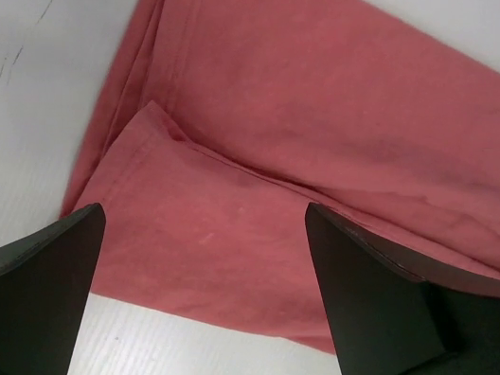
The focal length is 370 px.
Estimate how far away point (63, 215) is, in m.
0.236
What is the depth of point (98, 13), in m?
0.211
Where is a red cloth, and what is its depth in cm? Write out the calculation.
Position in the image: (303, 96)
Endpoints: (254, 331), (363, 3)
Span in pixels = sqrt((363 - 254)^2 + (331 - 3)^2) = 346 px
Real span ≈ 24.3 cm
Distance from the camera = focal length * real span / span in pixels = 370 * 24.3 / 346 = 26.0 cm
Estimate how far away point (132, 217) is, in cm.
24.3
